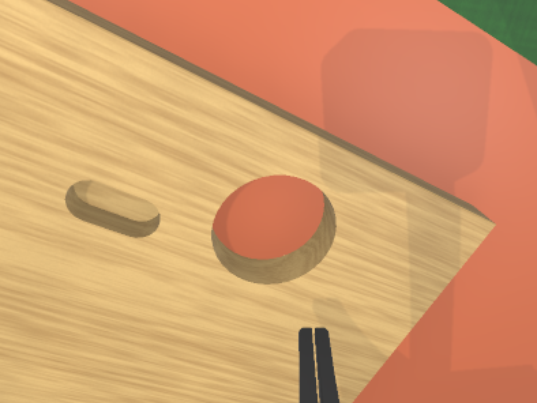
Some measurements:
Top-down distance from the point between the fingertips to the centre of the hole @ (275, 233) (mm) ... 23
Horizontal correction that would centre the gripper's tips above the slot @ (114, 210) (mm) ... 70
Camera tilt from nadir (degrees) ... 28
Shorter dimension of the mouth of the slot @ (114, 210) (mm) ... 15
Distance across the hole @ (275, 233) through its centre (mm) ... 45
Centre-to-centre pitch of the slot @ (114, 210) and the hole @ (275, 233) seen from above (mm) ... 54
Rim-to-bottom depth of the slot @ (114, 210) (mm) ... 11
